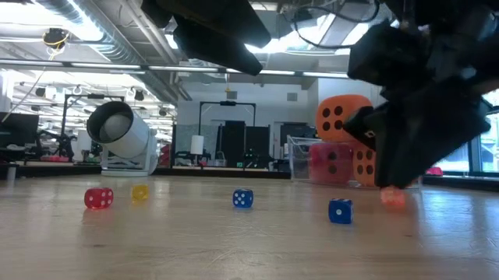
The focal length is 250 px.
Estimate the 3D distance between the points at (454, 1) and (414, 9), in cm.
5.7
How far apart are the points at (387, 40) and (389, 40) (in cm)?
0.2
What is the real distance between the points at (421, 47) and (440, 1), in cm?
5.4
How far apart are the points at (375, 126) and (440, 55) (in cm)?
7.9
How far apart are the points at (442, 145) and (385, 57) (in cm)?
8.6
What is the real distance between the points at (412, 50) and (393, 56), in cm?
1.6
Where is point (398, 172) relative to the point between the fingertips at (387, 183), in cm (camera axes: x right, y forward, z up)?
0.3, -1.1, 1.1
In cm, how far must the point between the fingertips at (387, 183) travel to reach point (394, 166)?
1.7
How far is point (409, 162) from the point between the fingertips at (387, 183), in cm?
2.4
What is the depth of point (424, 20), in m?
0.20
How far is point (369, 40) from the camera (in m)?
0.23
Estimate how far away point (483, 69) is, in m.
0.18
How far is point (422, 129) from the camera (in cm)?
20.2
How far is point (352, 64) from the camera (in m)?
0.25
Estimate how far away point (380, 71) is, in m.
0.24
